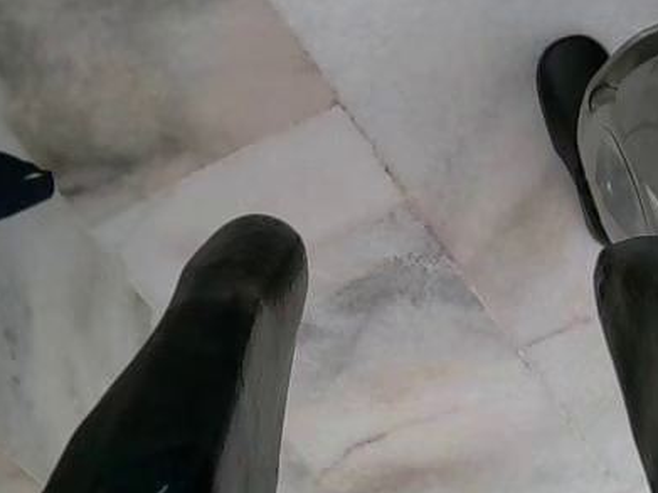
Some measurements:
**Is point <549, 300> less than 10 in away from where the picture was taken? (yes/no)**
no

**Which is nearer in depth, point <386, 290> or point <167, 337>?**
point <167, 337>

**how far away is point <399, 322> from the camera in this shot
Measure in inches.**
26.4

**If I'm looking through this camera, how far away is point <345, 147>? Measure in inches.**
24.8

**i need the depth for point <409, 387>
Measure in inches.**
27.1

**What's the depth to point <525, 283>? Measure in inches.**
24.7

